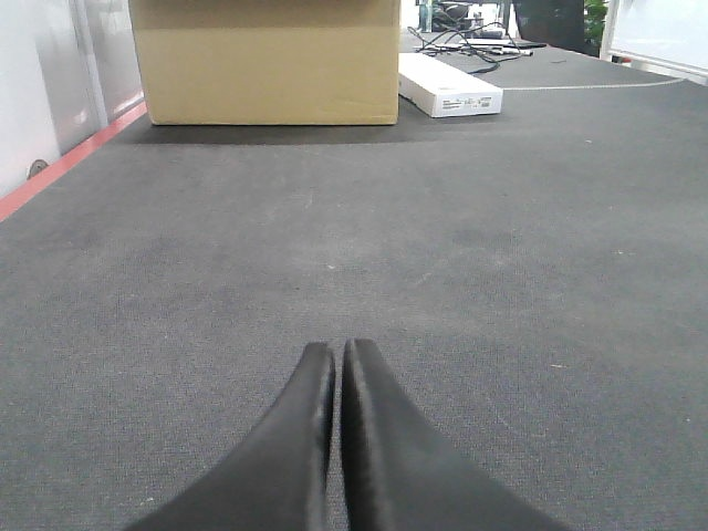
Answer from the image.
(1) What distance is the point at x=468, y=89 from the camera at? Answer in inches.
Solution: The depth is 41.7 inches.
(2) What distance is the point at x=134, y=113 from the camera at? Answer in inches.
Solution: The depth is 45.7 inches.
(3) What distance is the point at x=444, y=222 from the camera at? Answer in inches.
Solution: The depth is 23.4 inches.
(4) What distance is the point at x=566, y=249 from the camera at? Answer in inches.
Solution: The depth is 20.9 inches.
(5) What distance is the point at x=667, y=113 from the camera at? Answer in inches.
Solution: The depth is 40.8 inches.
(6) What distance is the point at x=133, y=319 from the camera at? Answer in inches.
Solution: The depth is 17.0 inches.
